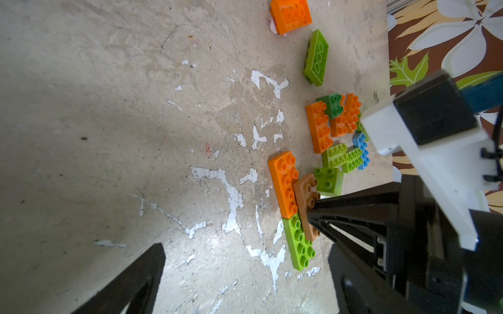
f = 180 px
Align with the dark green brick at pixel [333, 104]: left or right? The answer is right.
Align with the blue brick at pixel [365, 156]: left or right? The answer is right.
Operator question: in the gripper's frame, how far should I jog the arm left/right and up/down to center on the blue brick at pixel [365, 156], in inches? Go 9.1 inches right and 3.0 inches down.
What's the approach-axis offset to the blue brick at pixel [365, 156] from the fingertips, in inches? 9.8 inches more.
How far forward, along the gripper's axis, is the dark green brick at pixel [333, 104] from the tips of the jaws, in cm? 19.0 centimetres from the fingertips.
